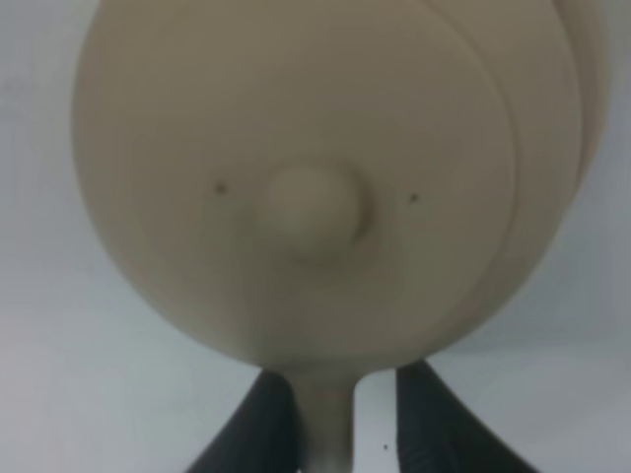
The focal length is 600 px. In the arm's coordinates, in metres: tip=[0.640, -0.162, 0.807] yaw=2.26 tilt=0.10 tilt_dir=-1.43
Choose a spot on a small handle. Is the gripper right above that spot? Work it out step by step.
Small handle: at (325, 429)
Spot straight below the gripper: (330, 386)
Error right in the picture ≈ 0.000 m
Error up in the picture ≈ 0.000 m
Picture right, in the arm's axes = (cos(yaw), sin(yaw)) = (cos(2.26), sin(2.26)) = (-0.636, 0.772)
Picture up, in the arm's axes = (-sin(yaw), cos(yaw)) = (-0.772, -0.636)
Move = error right × picture right + error up × picture up = 0.000 × (-0.636, 0.772) + 0.000 × (-0.772, -0.636) = (0.000, 0.000) m
Target = tip + move = (0.640, -0.162) + (0.000, 0.000) = (0.640, -0.162) m
Length of the move = √(0.000² + 0.000²) = 0.000 m
Lined up (within 0.02 m)? 0.000 < 0.02, so yes
